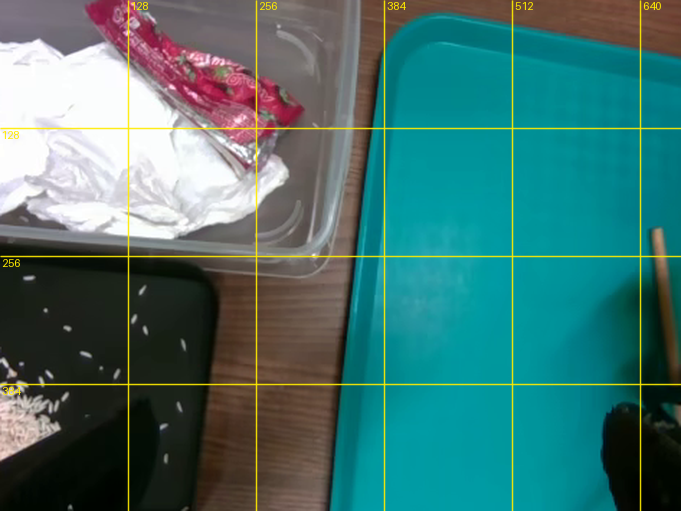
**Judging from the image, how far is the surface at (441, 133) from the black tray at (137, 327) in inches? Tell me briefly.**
Looks like 9.7 inches.

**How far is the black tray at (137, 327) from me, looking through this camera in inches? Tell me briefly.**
12.2 inches from the camera.

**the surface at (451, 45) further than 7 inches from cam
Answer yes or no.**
yes

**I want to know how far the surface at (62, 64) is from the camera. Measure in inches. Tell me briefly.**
Looks like 11.8 inches.

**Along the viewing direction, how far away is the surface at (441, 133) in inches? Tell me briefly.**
About 13.3 inches.

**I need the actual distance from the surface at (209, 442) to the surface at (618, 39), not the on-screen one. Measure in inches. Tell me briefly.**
It comes to 16.8 inches.

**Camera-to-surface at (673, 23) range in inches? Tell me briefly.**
I'd estimate 14.1 inches.

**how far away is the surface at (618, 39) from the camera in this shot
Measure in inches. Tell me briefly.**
Roughly 13.9 inches from the viewpoint.

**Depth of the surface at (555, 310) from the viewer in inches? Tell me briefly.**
12.9 inches, roughly.

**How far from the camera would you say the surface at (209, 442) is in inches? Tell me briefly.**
12.2 inches or so.

